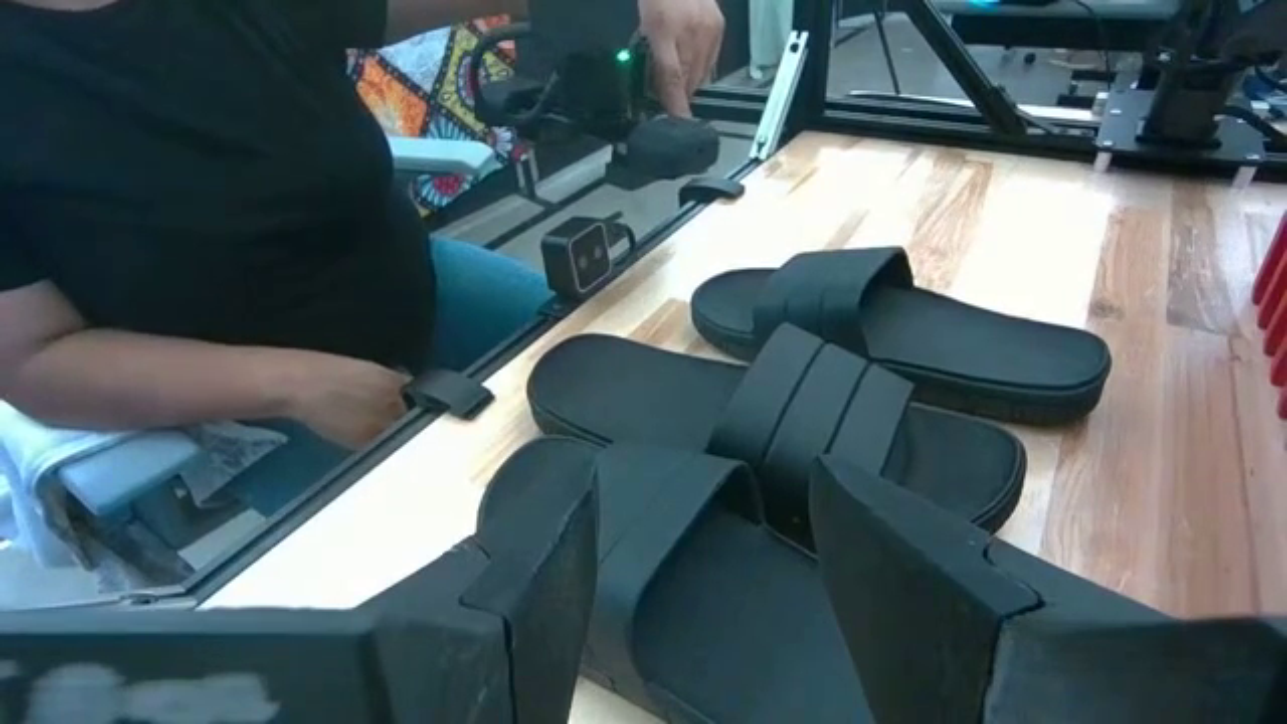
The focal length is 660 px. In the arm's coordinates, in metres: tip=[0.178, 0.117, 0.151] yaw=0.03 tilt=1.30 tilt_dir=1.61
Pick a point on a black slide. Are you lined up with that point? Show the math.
Black slide: pixel (994, 365)
Going straight down, the gripper lands: below the image
Offset right in the image ≈ 0.173 m
Offset up in the image ≈ 0.212 m
Image right, in the arm's axes = (cos(yaw), sin(yaw)) = (cos(0.03), sin(0.03)) = (1.000, 0.030)
Image up, in the arm's axes = (-sin(yaw), cos(yaw)) = (-0.030, 1.000)
Move = offset right × image right + offset up × image up = 0.173 × (1.000, 0.030) + 0.212 × (-0.030, 1.000) = (0.167, 0.217) m
Target = tip + move = (0.178, 0.117) + (0.167, 0.217) = (0.345, 0.334) m
Length of the move = √(0.167² + 0.217²) = 0.274 m
Lined up (within 0.02 m)? 0.274 ≥ 0.02, so no
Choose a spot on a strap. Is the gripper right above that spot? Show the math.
Strap: pixel (815, 290)
Going straight down, the gripper lands: below the image
Offset right in the image ≈ 0.082 m
Offset up in the image ≈ 0.256 m
Image right, in the arm's axes = (cos(yaw), sin(yaw)) = (cos(0.03), sin(0.03)) = (1.000, 0.030)
Image up, in the arm's axes = (-sin(yaw), cos(yaw)) = (-0.030, 1.000)
Move = offset right × image right + offset up × image up = 0.082 × (1.000, 0.030) + 0.256 × (-0.030, 1.000) = (0.074, 0.258) m
Target = tip + move = (0.178, 0.117) + (0.074, 0.258) = (0.252, 0.375) m
Length of the move = √(0.074² + 0.258²) = 0.268 m
Lined up (within 0.02 m)? 0.268 ≥ 0.02, so no
